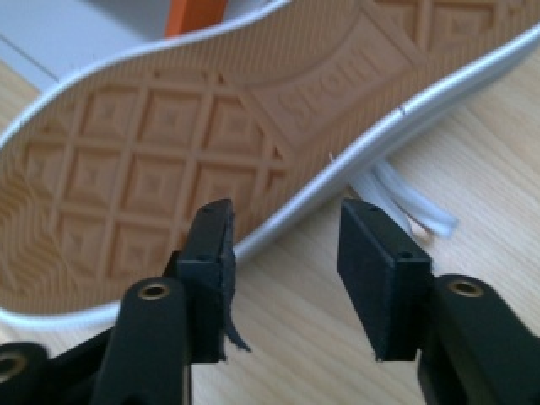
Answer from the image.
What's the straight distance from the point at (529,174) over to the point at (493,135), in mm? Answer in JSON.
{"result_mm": 25}
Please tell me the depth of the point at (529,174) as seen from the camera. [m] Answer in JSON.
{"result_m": 0.183}
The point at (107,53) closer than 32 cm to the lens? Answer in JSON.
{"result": true}
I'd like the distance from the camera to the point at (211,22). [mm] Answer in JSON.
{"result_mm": 168}
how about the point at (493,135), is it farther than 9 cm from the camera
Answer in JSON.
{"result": true}
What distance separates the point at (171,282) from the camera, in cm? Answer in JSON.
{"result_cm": 7.0}
